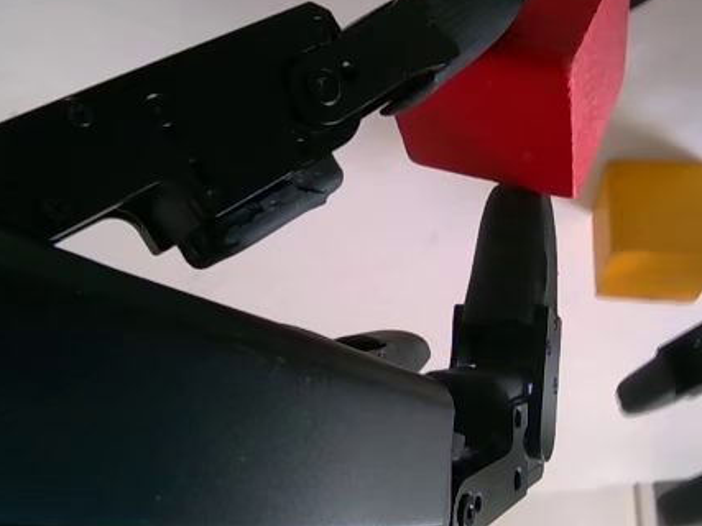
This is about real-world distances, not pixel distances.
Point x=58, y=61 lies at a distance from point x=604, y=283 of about 26.9 cm.
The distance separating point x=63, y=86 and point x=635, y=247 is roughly 27.2 cm.
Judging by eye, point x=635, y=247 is 26.9 cm from the camera.
